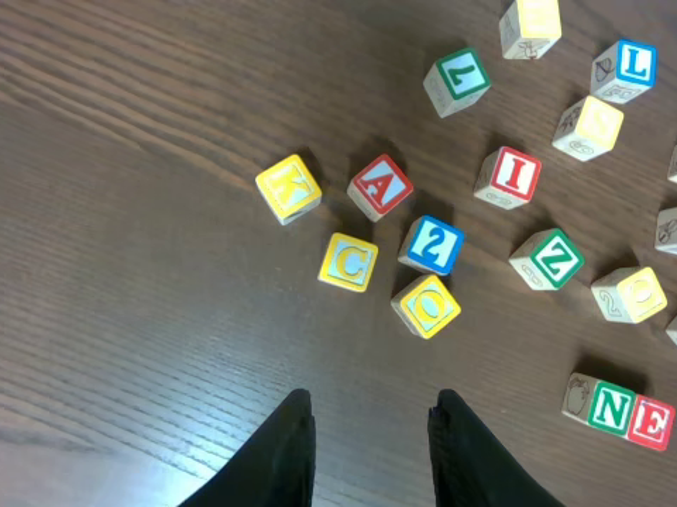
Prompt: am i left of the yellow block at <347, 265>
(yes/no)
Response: No

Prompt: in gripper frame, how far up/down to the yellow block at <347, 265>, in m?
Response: For the arm to point straight at the yellow block at <347, 265>, its up/down shift in the gripper frame is 0.056 m down.

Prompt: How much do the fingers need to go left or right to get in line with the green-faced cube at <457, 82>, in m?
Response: Laterally, the green-faced cube at <457, 82> lies away from the gripper tips by 0.058 m to the right.

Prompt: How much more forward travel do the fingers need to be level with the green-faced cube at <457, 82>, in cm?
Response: Depth-wise, along the approach, the green-faced cube at <457, 82> lies in front of the fingers by 24.6 cm.

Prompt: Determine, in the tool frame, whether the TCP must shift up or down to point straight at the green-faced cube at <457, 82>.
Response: In the end effector's frame, pointing straight at the green-faced cube at <457, 82> requires the gripper to move up.

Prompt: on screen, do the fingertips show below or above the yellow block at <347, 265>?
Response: The fingertips appear below the yellow block at <347, 265> in the picture.

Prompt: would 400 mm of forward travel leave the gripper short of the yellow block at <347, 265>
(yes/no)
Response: No

